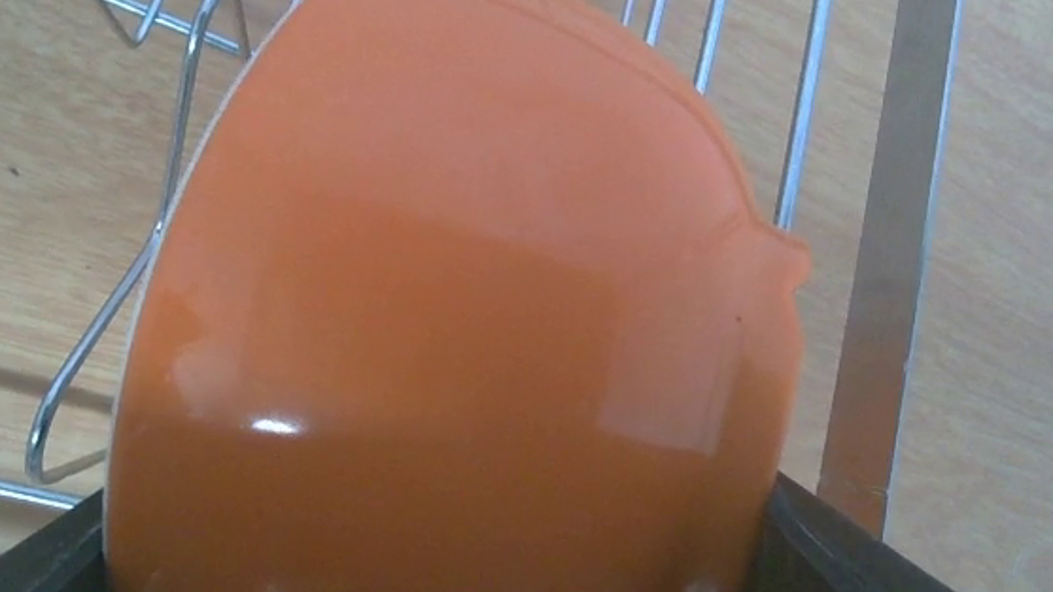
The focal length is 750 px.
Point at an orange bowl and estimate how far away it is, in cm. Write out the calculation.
Location: (448, 333)
Edge pixels: (147, 294), (795, 382)
Size in the image = sqrt((795 - 147)^2 + (382 - 294)^2) = 654 px
Real size ≈ 6.3 cm
Distance = focal length * real size / size in the image = 750 * 6.3 / 654 = 7.2 cm
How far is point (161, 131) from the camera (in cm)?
19.8
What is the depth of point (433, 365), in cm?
6.6
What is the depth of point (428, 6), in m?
0.076
